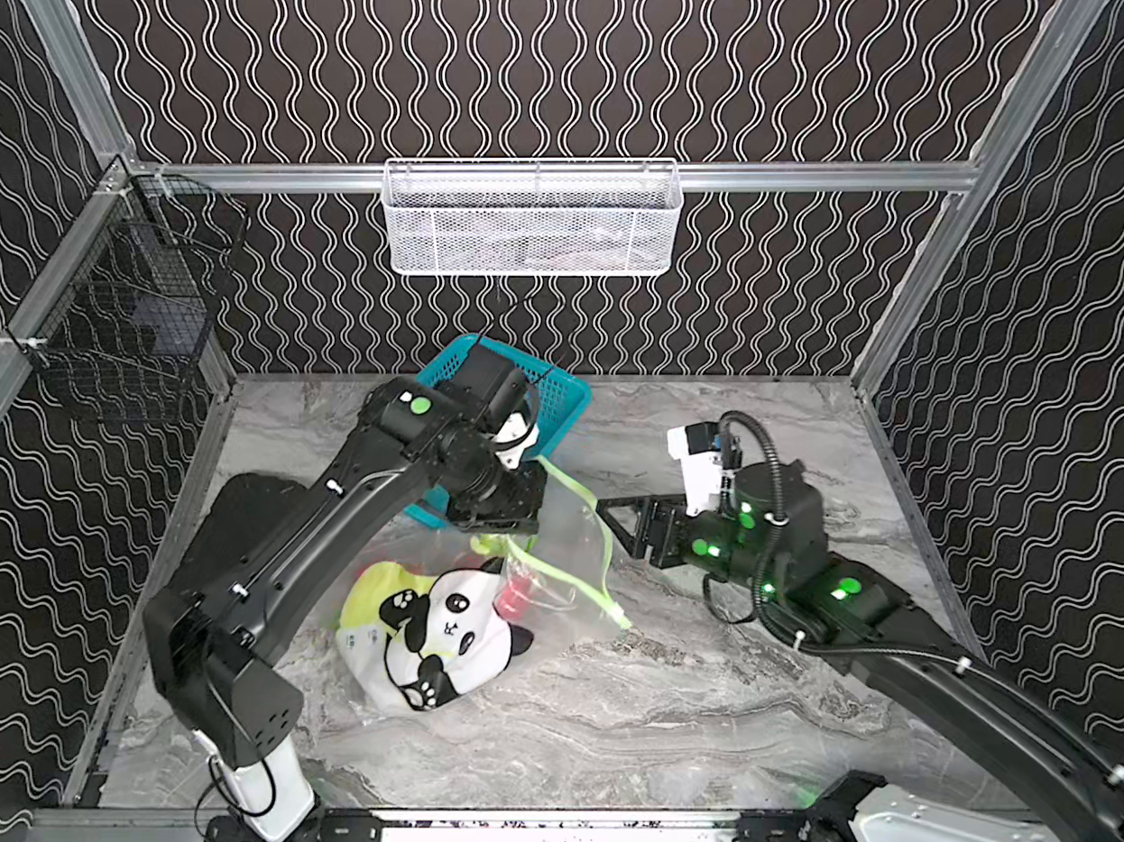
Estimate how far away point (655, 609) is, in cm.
95.2
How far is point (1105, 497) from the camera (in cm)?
75.0
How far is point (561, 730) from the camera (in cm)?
84.8
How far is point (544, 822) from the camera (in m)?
0.791
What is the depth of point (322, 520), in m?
0.480
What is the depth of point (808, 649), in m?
0.552
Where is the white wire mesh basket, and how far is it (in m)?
(466, 217), 1.042 m
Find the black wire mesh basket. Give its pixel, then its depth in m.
(124, 317), 0.966 m
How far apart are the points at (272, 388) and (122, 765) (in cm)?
64.3
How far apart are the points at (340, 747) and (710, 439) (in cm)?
58.6
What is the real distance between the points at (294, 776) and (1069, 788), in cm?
58.8
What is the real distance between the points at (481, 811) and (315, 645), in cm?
30.7
